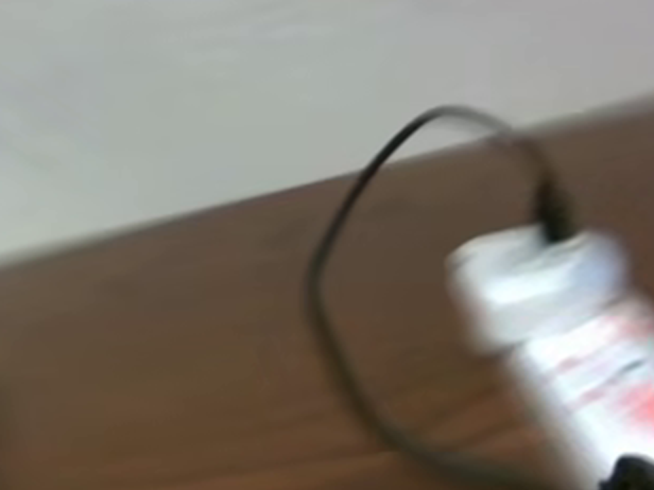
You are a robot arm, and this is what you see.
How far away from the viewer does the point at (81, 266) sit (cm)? about 56.9 centimeters
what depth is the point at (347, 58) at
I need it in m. about 0.572 meters
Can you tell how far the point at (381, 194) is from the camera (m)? about 0.570 meters
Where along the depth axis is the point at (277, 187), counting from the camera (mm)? about 616 millimeters
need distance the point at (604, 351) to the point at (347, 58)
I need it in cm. about 33.7 centimeters
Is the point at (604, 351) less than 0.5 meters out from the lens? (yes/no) yes
